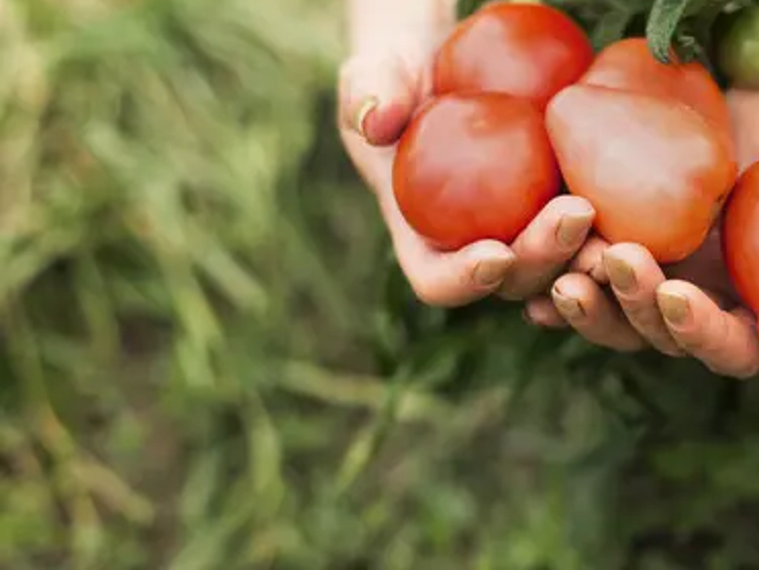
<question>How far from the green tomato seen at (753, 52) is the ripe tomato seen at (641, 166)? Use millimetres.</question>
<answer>85</answer>
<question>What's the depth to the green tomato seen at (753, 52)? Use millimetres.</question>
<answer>745</answer>
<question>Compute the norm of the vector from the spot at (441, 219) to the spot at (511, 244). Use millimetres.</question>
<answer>25</answer>
